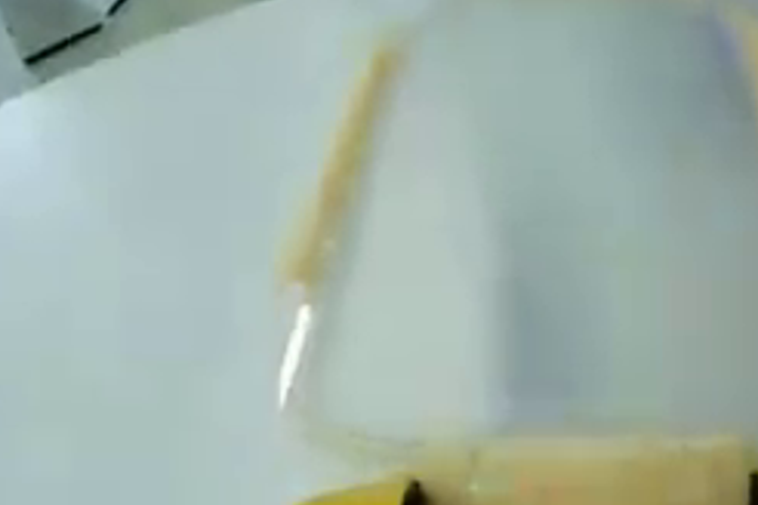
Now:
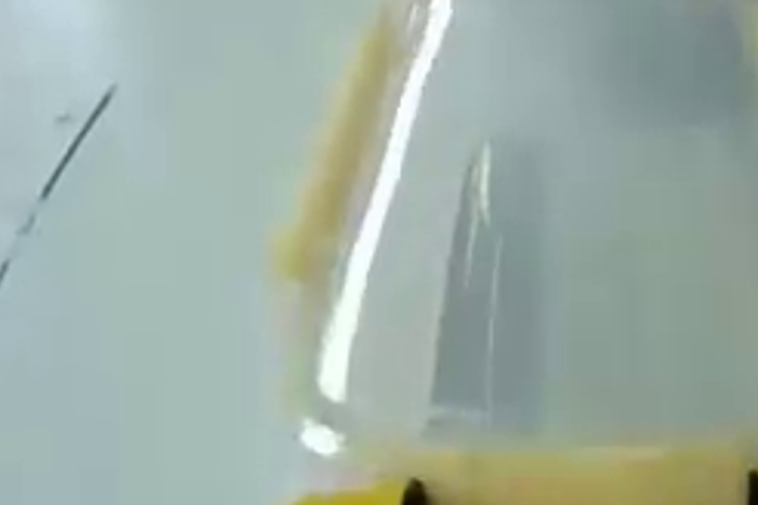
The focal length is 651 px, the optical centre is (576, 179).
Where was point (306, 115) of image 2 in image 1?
[193, 489]
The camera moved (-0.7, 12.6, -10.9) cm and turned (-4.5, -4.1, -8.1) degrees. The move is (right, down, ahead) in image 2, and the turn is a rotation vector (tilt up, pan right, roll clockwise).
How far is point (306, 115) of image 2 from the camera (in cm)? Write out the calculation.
Match in image 1: (193, 489)
Lens distortion: too large to triangulate
Estimated depth ≈ 34.5 cm
